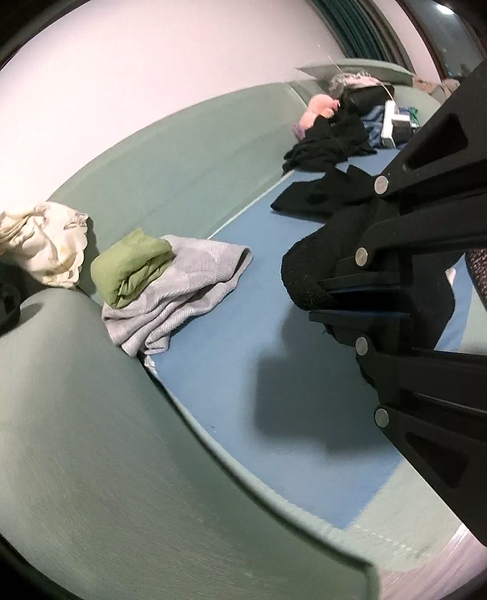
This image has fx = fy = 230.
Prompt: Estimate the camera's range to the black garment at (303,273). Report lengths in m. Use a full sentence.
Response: The camera sees the black garment at (303,273) at a depth of 0.125 meters.

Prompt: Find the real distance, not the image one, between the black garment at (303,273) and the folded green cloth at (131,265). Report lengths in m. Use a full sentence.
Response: Taking depth into account, the black garment at (303,273) and the folded green cloth at (131,265) are 0.312 meters apart.

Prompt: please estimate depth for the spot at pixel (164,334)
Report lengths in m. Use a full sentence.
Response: From where the picture was taken, the spot at pixel (164,334) is about 0.341 meters away.

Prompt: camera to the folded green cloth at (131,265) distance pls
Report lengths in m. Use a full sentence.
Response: The distance from the camera to the folded green cloth at (131,265) comes out to 0.332 meters.

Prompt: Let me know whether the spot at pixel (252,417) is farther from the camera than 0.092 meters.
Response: yes

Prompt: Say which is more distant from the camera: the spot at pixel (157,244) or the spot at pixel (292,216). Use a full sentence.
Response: Of the spot at pixel (157,244) and the spot at pixel (292,216), the one with the larger depth is the spot at pixel (292,216).

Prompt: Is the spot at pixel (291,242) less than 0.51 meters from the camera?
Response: yes

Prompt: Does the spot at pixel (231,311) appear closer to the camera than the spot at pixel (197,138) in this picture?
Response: yes

